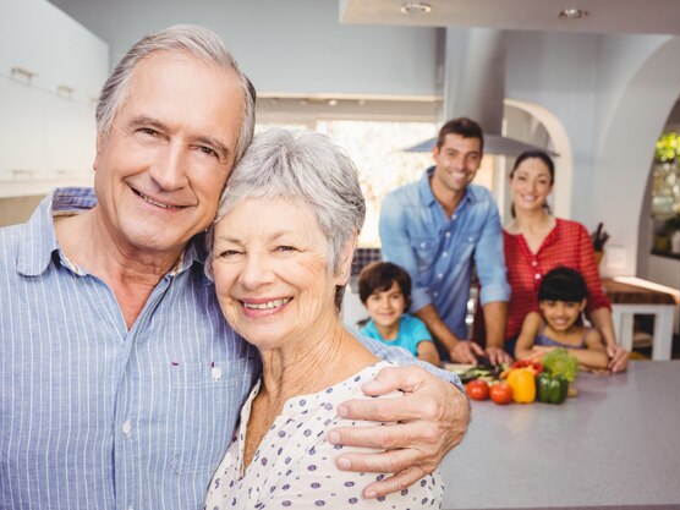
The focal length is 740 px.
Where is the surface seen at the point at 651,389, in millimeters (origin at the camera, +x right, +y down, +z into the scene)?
(975, 421, 2350)

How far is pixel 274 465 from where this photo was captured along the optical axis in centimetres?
106

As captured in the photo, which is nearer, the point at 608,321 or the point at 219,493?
the point at 219,493

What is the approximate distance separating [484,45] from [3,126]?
266 centimetres

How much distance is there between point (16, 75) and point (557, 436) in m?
2.80

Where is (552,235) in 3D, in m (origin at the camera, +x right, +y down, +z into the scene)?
(0.80, -0.07, 2.82)

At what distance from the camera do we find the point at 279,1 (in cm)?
495

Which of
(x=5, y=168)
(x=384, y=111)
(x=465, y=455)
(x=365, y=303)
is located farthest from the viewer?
(x=384, y=111)

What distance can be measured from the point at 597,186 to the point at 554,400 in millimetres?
3076

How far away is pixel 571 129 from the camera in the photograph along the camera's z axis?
5.02m

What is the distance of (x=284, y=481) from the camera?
1.04m

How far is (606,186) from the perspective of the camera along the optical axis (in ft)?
16.1

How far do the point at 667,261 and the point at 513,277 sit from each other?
16.9 feet

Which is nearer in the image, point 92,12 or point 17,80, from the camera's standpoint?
point 17,80

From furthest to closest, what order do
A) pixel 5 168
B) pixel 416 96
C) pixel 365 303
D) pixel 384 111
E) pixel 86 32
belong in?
pixel 384 111
pixel 416 96
pixel 86 32
pixel 5 168
pixel 365 303

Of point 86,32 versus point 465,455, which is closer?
point 465,455

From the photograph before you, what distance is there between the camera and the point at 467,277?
9.76ft

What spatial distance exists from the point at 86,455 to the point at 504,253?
2.12 m

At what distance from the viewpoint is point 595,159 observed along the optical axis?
4943 mm

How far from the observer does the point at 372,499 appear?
1.06 metres

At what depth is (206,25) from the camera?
16.5 feet

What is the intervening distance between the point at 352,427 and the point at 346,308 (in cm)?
322

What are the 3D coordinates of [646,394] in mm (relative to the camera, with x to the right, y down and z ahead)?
(936, 426, 2292)
